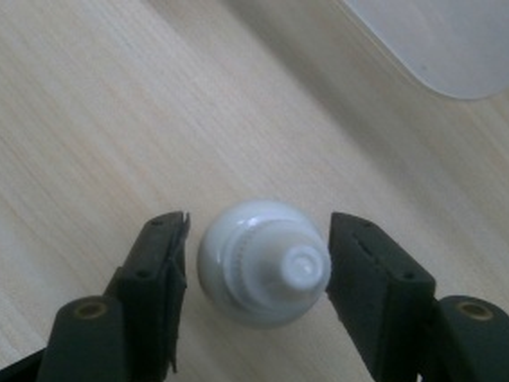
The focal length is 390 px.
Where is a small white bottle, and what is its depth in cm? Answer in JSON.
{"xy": [265, 267], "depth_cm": 7.9}
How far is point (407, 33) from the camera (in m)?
0.151
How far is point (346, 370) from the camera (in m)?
0.141
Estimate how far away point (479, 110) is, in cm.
15.1
